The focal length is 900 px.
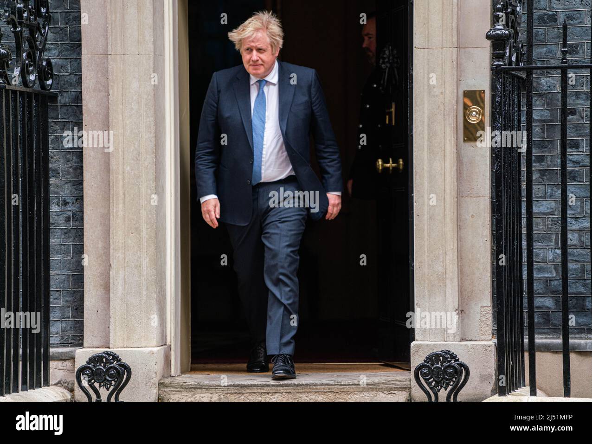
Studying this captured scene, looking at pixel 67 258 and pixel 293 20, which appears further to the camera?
pixel 293 20

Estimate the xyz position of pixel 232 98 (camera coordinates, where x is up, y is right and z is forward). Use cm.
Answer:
(85, -44, 621)

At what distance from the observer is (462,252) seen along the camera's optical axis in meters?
5.90

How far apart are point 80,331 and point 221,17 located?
408cm

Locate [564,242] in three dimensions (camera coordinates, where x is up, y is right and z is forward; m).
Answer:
(-0.12, 1.53, 5.16)

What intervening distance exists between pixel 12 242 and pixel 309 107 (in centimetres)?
215

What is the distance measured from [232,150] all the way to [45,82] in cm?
132

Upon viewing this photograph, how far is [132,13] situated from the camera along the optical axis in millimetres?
5912

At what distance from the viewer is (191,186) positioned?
9.01 metres

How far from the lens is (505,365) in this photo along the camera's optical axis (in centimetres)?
528

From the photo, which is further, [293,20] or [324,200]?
[293,20]

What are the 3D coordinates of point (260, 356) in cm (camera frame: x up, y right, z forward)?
(-95, -25, 637)

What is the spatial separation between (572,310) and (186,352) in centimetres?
268

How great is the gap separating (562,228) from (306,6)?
543cm

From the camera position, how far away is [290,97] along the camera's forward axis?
6.17 meters

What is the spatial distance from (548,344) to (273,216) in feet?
6.64

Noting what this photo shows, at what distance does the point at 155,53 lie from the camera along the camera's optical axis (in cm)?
596

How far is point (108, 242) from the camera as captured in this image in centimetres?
600

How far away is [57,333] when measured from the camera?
6.14 m

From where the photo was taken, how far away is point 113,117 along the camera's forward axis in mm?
5935

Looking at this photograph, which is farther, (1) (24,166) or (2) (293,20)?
(2) (293,20)
